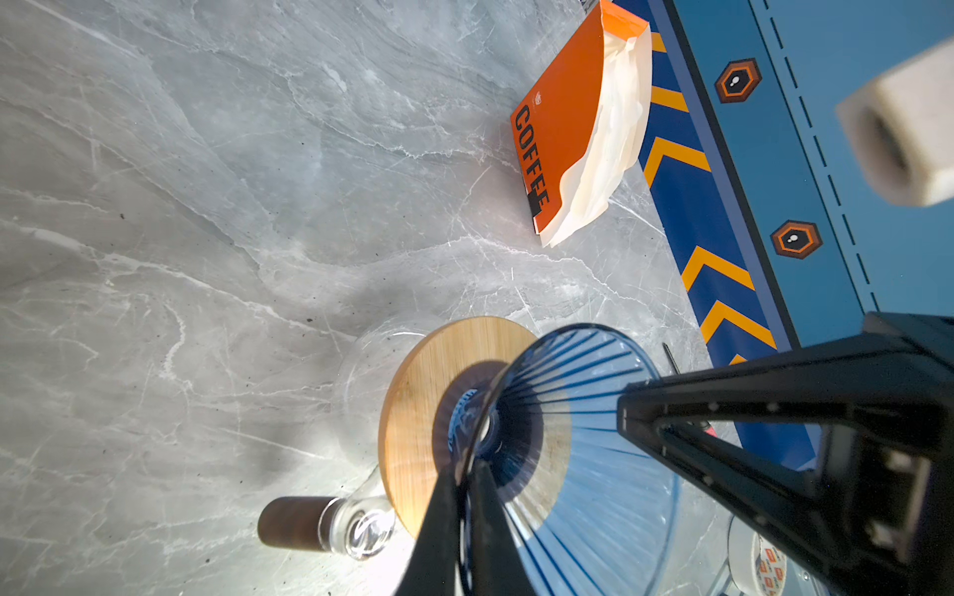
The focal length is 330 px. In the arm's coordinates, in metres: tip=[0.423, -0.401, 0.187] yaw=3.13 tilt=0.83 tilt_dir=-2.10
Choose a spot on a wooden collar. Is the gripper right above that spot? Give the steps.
Wooden collar: pixel (412, 407)
Where the gripper would land: (408, 452)
Error right in the picture ~ 0.002 m
Error up in the picture ~ 0.016 m
Picture right, in the arm's axes = (cos(yaw), sin(yaw)) = (cos(3.13), sin(3.13)) = (-1.000, 0.012)
Picture up, in the arm's axes = (-sin(yaw), cos(yaw)) = (-0.012, -1.000)
Move = error right * picture right + error up * picture up = 0.002 * (-1.000, 0.012) + 0.016 * (-0.012, -1.000) = (-0.002, -0.016) m
New position = tip + move = (0.423, -0.401) + (-0.002, -0.016) = (0.421, -0.417) m
Distance to move = sqrt((-0.002)**2 + (-0.016)**2) = 0.016 m
Lined up (within 0.02 m)? 0.016 < 0.02, so yes
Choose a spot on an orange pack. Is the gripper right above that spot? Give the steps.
Orange pack: pixel (557, 128)
Where the gripper would land: (408, 452)
Error right in the picture ~ 0.150 m
Error up in the picture ~ 0.230 m
Picture right, in the arm's axes = (cos(yaw), sin(yaw)) = (cos(3.13), sin(3.13)) = (-1.000, 0.012)
Picture up, in the arm's axes = (-sin(yaw), cos(yaw)) = (-0.012, -1.000)
Move = error right * picture right + error up * picture up = 0.150 * (-1.000, 0.012) + 0.230 * (-0.012, -1.000) = (-0.153, -0.228) m
New position = tip + move = (0.423, -0.401) + (-0.153, -0.228) = (0.270, -0.629) m
Distance to move = sqrt((-0.153)**2 + (-0.228)**2) = 0.275 m
Lined up (within 0.02 m)? 0.275 >= 0.02, so no
